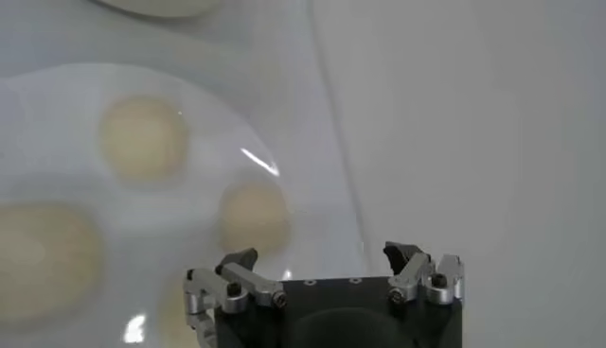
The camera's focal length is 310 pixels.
please estimate depth for the plate at (56,91)
Roughly 0.266 m from the viewpoint.
From the camera's point of view, how much farther is the spot at pixel (342,46) than the buns at (254,217)?
That's about 0.178 m.
What's the straight distance from the buns at (254,217) over to the spot at pixel (566,69)?
About 0.396 m, straight-line.
Give the depth of the spot at pixel (539,77) relative to the camera.
It's roughly 0.362 m from the lens.
What's the as-the-crow-flies distance from the spot at pixel (496,181) to the plate at (56,91)?
approx 0.485 m
is the spot at pixel (63,139) nearer to camera compared to the spot at pixel (496,181)
Reply YES or NO.
YES
Which is more close to camera, the spot at pixel (566,69) or the spot at pixel (491,331)?
Going with the spot at pixel (566,69).
